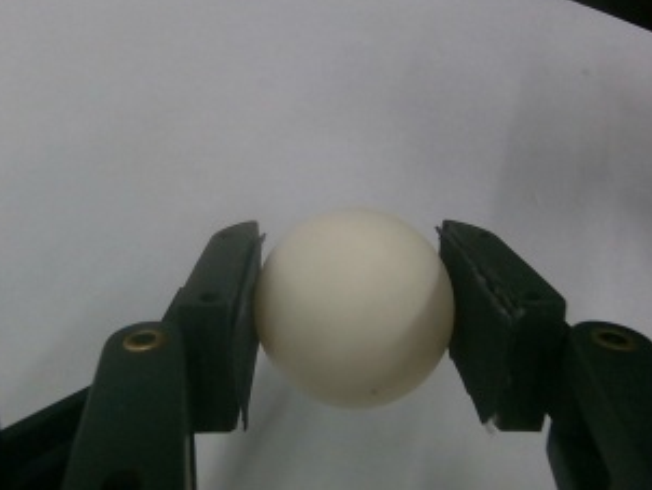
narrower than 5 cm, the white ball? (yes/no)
yes
